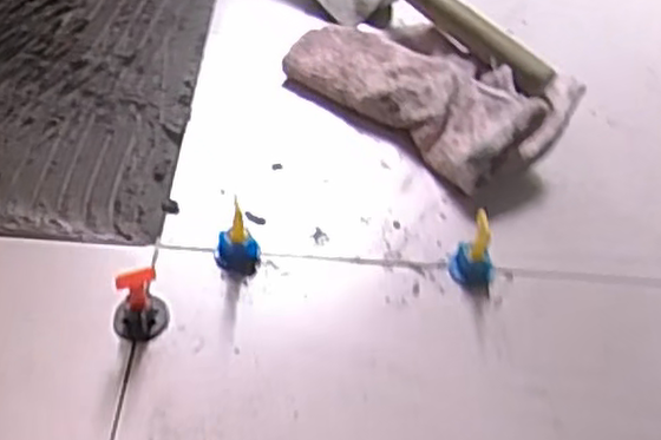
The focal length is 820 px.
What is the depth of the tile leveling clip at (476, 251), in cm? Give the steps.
Edges: (480, 208), (480, 291)
Physical span ≈ 5.9 cm
Apparent span = 291 - 208 = 83 px
Depth = focal length · physical span / apparent span = 820 · 5.9 / 83 = 58.3 cm
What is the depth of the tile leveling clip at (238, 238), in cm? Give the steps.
Edges: (235, 199), (235, 277)
Physical span ≈ 5.6 cm
Apparent span = 277 - 199 = 78 px
Depth = focal length · physical span / apparent span = 820 · 5.6 / 78 = 58.9 cm
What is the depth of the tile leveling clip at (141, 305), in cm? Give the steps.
Edges: (142, 267), (142, 342)
Physical span ≈ 5.0 cm
Apparent span = 342 - 267 = 75 px
Depth = focal length · physical span / apparent span = 820 · 5.0 / 75 = 54.7 cm
